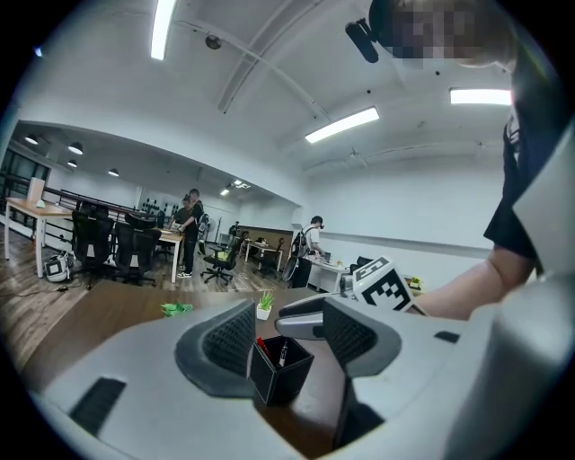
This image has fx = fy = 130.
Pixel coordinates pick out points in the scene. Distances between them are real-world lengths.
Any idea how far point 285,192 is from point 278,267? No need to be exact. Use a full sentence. The vector from point 285,192 to point 278,267 has a length of 2.3 m.
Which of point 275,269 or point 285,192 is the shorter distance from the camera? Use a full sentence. Between point 275,269 and point 285,192, the one closer to the camera is point 285,192.
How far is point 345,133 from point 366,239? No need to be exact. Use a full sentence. In the real scene, point 345,133 and point 366,239 are separated by 2.2 m, point to point.
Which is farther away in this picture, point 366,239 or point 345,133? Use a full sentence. Depth comparison of point 366,239 and point 345,133: the farther is point 366,239.
